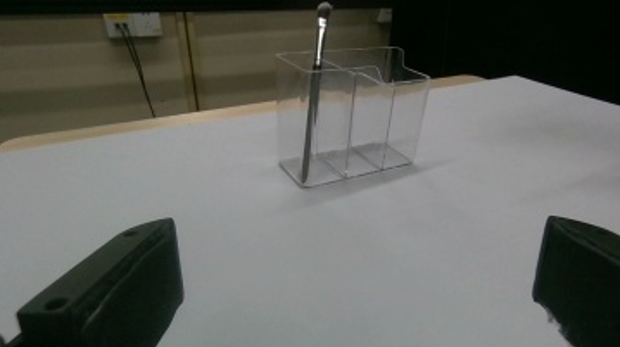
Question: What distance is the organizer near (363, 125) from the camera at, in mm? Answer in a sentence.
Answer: Along the camera's viewing axis, the organizer near (363, 125) is 318 mm out.

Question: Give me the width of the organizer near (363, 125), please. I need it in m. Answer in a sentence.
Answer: Width-wise, the organizer near (363, 125) comes in at 0.130 m.

